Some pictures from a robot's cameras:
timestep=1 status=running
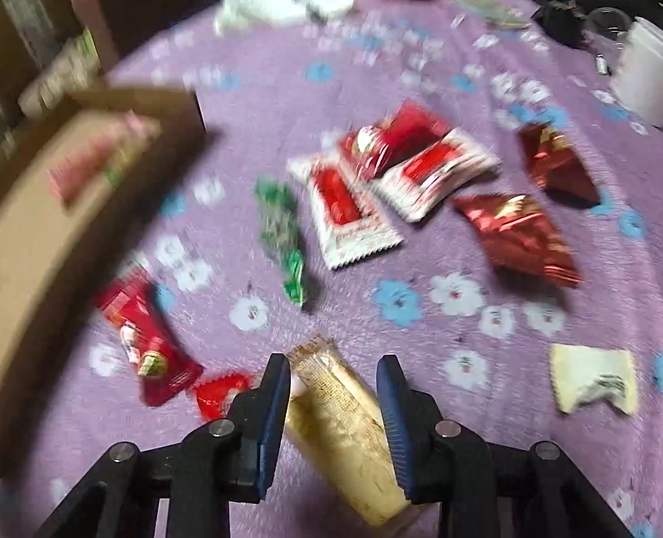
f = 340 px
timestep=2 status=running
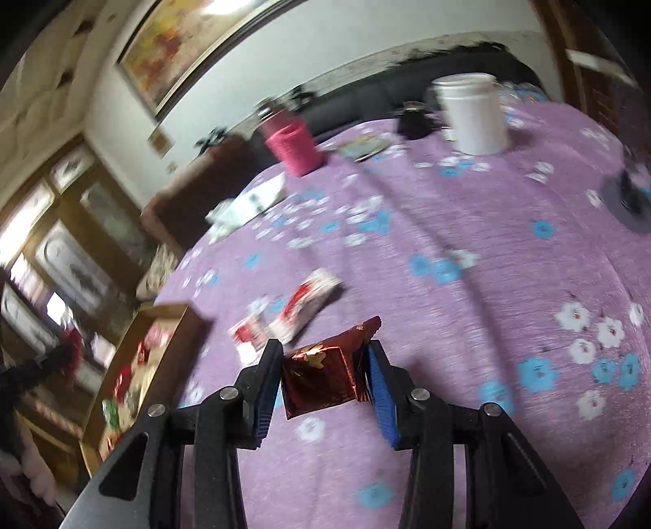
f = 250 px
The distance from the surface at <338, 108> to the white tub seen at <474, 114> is 1204 millimeters.
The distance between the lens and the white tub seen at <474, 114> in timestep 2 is 210 millimeters.
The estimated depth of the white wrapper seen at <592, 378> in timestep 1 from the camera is 109 millimeters.
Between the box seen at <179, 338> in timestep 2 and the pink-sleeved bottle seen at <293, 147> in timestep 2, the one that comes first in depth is the box.
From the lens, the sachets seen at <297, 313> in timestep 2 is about 214 millimeters away.
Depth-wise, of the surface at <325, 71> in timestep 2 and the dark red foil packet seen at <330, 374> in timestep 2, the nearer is the dark red foil packet seen at <330, 374> in timestep 2.
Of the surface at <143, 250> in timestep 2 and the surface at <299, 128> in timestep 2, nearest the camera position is the surface at <299, 128> in timestep 2.
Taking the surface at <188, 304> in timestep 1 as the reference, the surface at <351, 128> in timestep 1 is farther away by 50 millimeters.
